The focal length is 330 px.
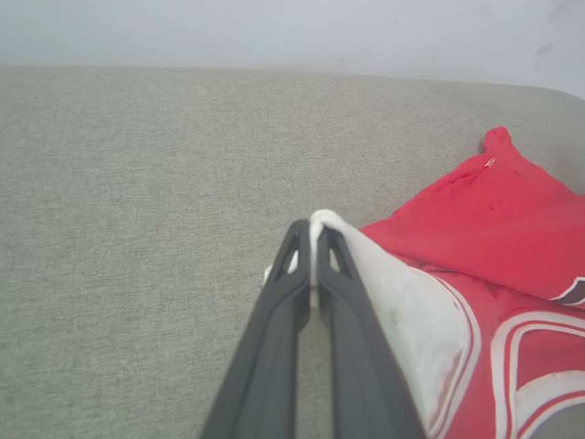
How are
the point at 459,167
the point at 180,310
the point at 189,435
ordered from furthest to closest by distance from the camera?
the point at 459,167, the point at 180,310, the point at 189,435

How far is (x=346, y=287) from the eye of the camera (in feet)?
0.250

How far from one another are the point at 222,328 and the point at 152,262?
0.065 metres

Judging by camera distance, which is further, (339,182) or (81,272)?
(339,182)

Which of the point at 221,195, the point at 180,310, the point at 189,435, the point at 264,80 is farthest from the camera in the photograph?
the point at 264,80

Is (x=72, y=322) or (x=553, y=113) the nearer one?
(x=72, y=322)

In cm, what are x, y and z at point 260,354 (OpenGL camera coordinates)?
(-0.6, -2.5, -6.4)

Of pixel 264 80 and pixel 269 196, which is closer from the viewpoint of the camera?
pixel 269 196

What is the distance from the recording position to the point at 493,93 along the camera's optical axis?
18.79 inches

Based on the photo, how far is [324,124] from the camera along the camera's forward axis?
35.2 cm

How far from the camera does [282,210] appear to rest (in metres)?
0.268

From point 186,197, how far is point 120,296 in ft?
0.279

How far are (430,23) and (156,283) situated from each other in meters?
0.631

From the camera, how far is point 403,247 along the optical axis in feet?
0.773

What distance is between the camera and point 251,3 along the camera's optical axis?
1.652ft

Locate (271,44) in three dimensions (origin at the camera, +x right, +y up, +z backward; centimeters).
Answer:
(-3.5, 29.7, -55.6)

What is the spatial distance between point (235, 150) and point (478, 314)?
0.775 ft

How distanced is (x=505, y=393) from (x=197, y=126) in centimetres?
32.3

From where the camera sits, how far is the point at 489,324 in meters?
0.214

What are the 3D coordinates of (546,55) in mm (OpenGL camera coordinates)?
(572, 370, -666)

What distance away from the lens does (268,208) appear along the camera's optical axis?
0.879ft

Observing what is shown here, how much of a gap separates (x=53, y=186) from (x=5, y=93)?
0.531 ft

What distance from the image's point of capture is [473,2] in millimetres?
553
